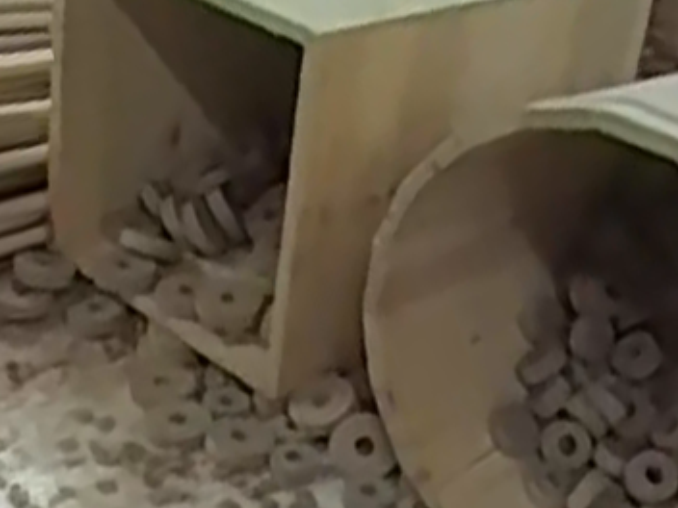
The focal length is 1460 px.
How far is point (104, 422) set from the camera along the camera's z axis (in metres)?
0.747

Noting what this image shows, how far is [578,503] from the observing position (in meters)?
0.691

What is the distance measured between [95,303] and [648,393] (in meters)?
0.310

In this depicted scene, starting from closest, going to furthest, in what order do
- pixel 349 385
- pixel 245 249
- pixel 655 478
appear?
pixel 655 478
pixel 349 385
pixel 245 249

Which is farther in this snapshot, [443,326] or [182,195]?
[182,195]

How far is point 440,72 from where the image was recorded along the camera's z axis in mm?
717

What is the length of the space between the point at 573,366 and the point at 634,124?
0.202 metres

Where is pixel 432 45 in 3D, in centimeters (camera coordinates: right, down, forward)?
(4.4, -9.8, 69.2)

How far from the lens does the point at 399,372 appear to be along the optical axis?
689 mm

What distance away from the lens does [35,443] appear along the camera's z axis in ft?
2.406

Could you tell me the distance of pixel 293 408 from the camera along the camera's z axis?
73.4 cm

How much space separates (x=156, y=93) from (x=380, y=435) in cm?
23.7

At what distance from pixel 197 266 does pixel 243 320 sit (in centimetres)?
5.8

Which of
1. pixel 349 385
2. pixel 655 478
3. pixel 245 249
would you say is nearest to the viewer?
pixel 655 478

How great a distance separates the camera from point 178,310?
0.798 meters

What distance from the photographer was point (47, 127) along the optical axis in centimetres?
83.1

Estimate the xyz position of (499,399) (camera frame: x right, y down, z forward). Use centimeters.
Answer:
(8.0, 7.2, 72.2)

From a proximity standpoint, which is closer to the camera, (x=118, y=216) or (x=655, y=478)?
(x=655, y=478)

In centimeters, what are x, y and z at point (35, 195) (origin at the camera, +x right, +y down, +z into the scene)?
(-17.5, -3.4, 84.7)

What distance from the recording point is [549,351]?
2.390 feet

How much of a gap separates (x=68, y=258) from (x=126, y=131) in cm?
7.9

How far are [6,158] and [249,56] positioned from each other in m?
0.149
